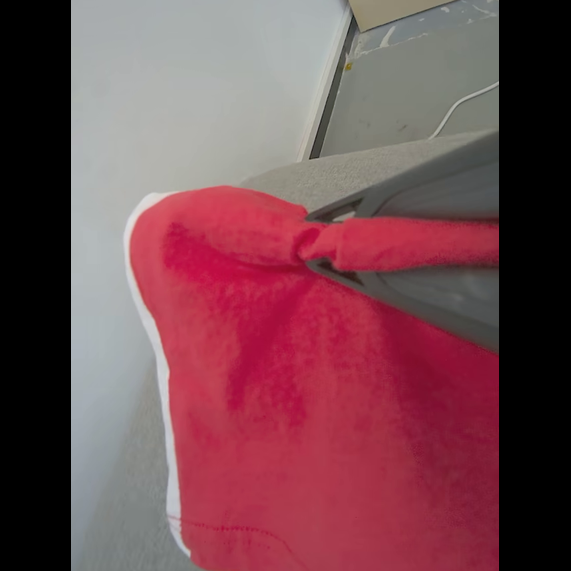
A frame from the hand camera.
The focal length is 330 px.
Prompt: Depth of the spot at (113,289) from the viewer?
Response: 371 mm

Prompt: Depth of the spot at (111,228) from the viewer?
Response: 357 mm

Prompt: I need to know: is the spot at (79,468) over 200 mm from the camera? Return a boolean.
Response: True

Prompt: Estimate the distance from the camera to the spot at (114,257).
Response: 365 mm

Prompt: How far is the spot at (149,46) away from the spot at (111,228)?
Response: 222 mm

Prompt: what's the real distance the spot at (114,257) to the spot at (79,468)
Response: 219 mm

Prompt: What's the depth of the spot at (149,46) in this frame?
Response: 351 mm

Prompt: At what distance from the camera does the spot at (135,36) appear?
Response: 337 mm

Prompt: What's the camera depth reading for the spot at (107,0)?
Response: 312 mm

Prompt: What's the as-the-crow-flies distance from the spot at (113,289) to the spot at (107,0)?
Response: 318 mm

